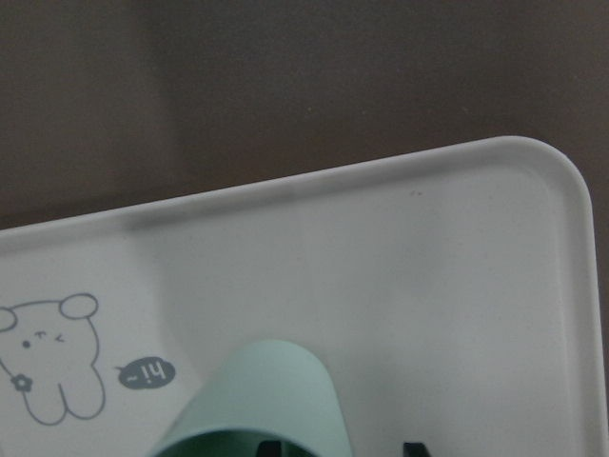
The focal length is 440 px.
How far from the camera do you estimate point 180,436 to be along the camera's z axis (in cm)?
13.3

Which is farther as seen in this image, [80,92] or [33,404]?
[33,404]

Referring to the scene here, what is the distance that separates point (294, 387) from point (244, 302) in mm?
59

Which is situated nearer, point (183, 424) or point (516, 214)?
point (183, 424)

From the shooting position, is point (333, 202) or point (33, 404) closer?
point (333, 202)

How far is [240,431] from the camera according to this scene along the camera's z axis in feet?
0.649

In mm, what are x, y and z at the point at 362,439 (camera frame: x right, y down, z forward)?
(28, 102, 211)

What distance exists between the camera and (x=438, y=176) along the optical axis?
0.188 m

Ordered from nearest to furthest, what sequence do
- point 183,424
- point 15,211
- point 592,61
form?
point 183,424
point 592,61
point 15,211

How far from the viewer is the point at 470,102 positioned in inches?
7.33

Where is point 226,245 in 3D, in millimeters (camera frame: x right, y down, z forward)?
(-35, 8, 199)

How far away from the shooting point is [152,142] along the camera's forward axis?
0.642ft

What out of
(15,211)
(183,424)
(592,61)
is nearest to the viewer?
(183,424)

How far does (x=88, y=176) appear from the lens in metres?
0.200

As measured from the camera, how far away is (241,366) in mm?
172

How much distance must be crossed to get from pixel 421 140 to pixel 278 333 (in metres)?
0.108

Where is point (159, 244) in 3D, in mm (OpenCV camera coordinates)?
(-66, 8, 200)

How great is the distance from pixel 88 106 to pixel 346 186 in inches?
4.70

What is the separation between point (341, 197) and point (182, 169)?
0.072m

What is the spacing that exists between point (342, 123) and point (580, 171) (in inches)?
4.14

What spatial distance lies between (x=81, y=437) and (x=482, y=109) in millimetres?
246

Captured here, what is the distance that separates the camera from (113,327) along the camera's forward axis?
0.208 m

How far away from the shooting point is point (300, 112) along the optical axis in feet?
0.625
